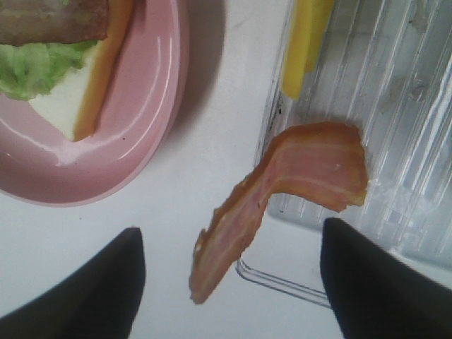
Pointing the fingers straight at the bread calls for a shift of 3.5in to the left and 1.0in up.
I need to move sideways to line up with the bacon strip at (313,162), and the move is 1.9in to the right.
The lateral move that lines the hand up with the plate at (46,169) is 4.8in to the left.
In the pointing direction, the distance still to close between the jaws and the plate is 5.0in.
